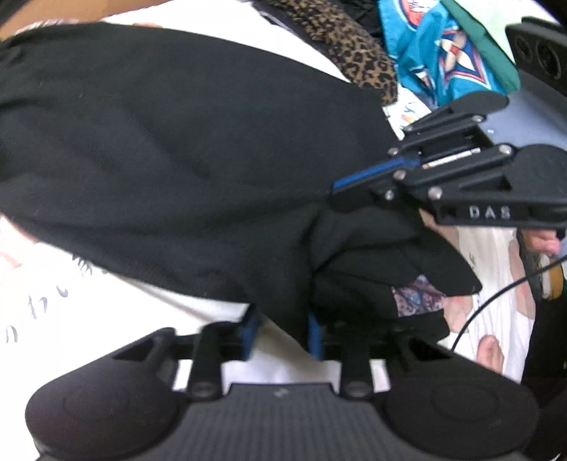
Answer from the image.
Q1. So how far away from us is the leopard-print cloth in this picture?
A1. I'd say 0.320m.

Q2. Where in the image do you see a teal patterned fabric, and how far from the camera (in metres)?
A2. 443,60, 0.419m

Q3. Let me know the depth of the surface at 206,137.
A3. I'd say 0.184m.

